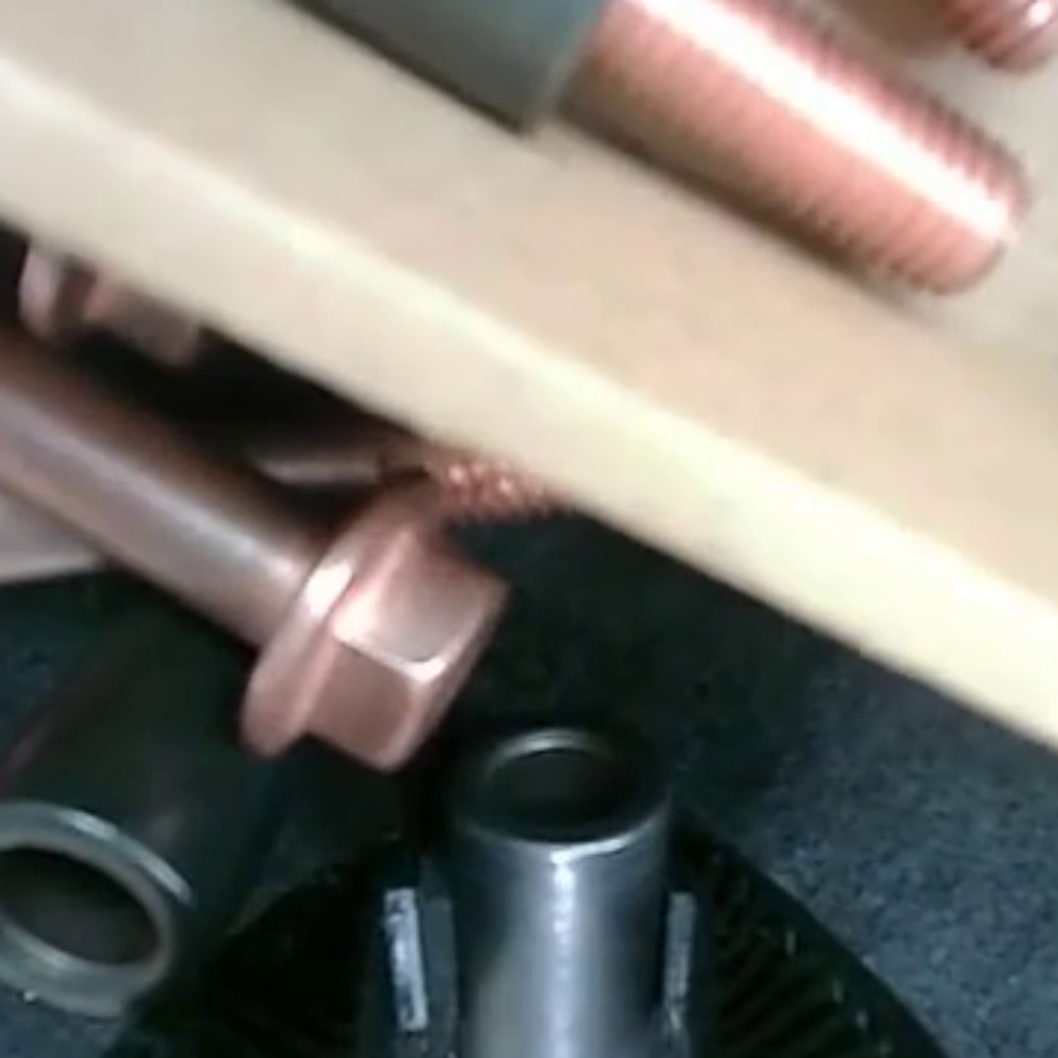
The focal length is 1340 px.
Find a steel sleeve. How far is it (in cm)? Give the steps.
Position in the image: (562, 1000)
Opposite edges: (456, 938), (666, 938)
Size in the image = 666 - 456 = 210 px
Actual size ≈ 2.0 cm
Depth = focal length · actual size / size in the image = 1340 · 2.0 / 210 = 12.8 cm
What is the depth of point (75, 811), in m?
0.11
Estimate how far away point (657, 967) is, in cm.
12.7
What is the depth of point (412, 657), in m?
0.11
